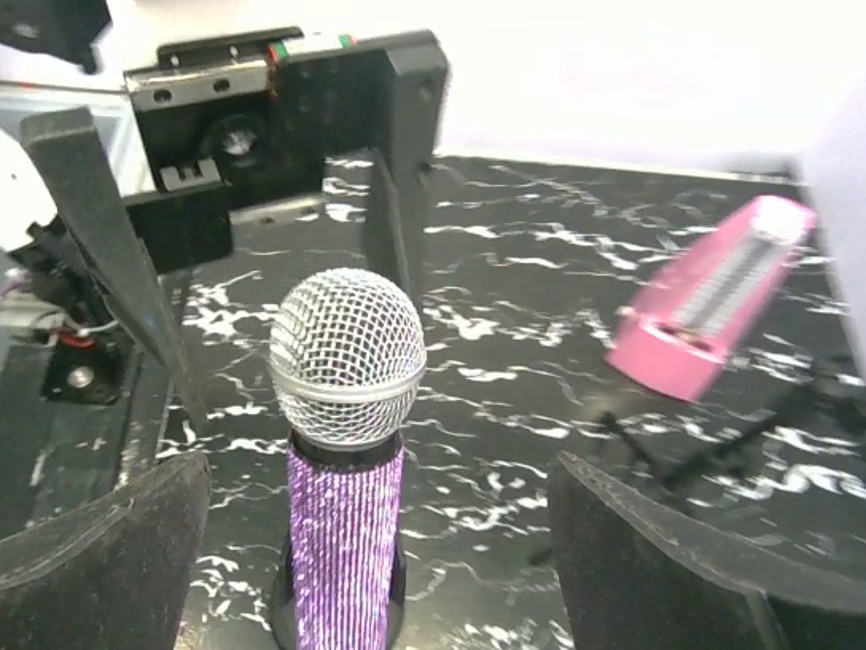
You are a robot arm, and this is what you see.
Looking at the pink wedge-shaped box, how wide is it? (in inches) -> Probably around 3.5 inches.
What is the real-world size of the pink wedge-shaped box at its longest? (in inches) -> My estimate is 8.0 inches.
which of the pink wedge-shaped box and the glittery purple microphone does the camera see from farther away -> I'd go with the pink wedge-shaped box.
